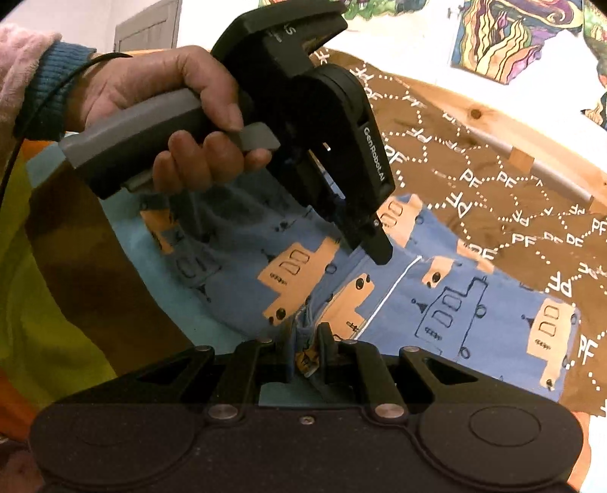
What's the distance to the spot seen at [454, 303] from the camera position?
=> 0.20 metres
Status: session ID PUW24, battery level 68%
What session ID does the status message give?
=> PUW24
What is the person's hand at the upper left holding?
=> A handheld black and grey gripper
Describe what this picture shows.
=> A gripper at the bottom pinches blue fabric printed with tan and outlined vehicles, while a hand holds another gripper above it, with colourful bedding around and bright artwork on the wall behind.
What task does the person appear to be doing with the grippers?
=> They seem to be handling or folding a blue patterned piece of fabric on a bed.
